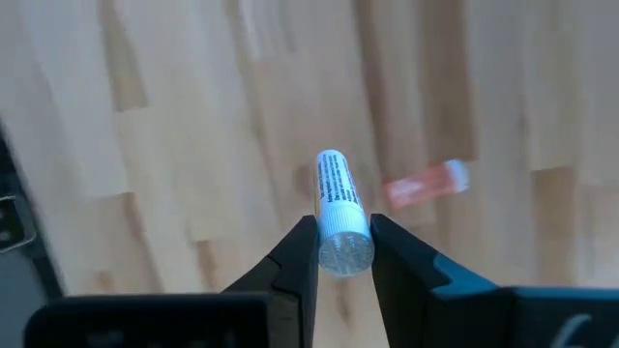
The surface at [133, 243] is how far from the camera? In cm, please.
29.1
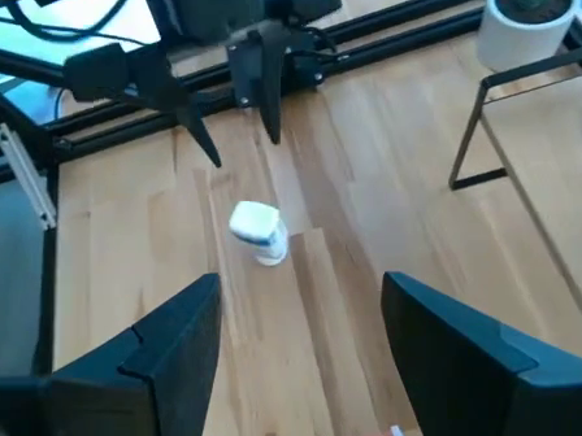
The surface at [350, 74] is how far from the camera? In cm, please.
59.6
